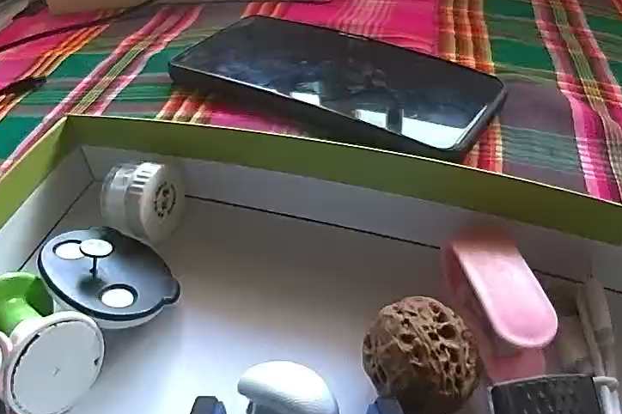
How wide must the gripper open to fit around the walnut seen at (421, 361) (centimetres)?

2.8 cm

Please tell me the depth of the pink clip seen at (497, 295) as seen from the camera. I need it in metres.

0.129 m

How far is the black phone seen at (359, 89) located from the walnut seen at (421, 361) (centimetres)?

14.9 cm

